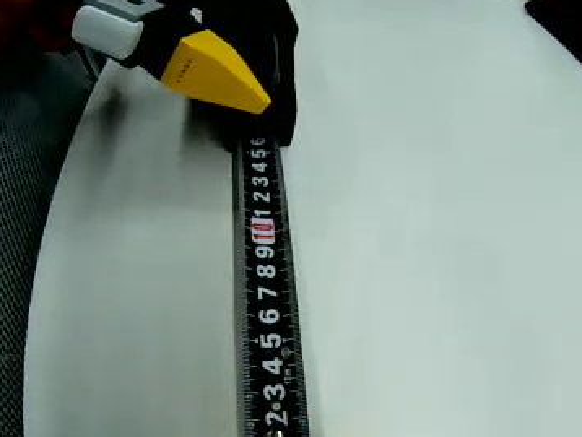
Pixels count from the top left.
The camera depth at the blade near (269, 306) is 0.121 m.
The actual distance between the blade near (269, 306) and the point at (137, 350) is close to 0.068 m.
The range from the camera to the point at (137, 350) is 0.135 m.
The distance from the camera to the point at (41, 112) comes out to 0.218 m.
The range from the camera to the point at (95, 252) is 0.162 m.
The camera sees the point at (325, 2) at a depth of 0.305 m.
The Euclidean distance from the point at (446, 338) to the point at (108, 276) measures 0.165 m.
The z-distance from the camera to the point at (535, 82) is 0.252 m.
